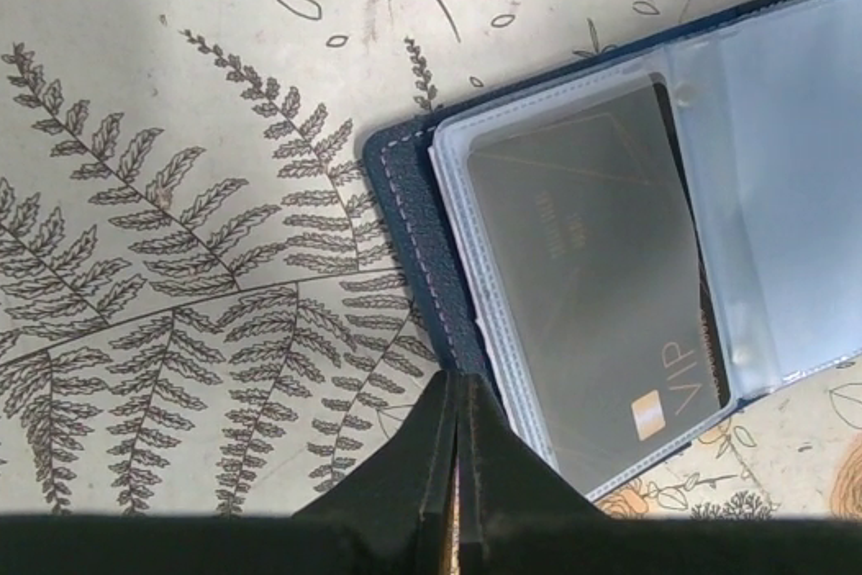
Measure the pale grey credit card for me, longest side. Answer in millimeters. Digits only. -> 82
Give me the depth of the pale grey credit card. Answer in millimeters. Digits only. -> 153
